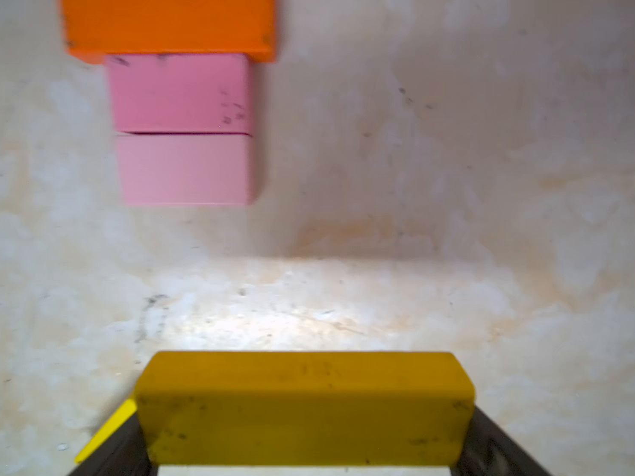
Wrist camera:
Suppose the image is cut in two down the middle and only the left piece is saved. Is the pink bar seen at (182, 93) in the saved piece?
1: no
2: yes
2
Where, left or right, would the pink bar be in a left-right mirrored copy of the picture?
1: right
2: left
1
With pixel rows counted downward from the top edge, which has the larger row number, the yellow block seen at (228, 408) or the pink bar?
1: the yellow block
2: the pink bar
1
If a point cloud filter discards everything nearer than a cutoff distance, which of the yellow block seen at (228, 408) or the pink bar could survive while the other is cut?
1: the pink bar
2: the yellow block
1
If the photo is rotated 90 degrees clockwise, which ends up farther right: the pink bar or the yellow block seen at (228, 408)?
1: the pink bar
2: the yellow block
1
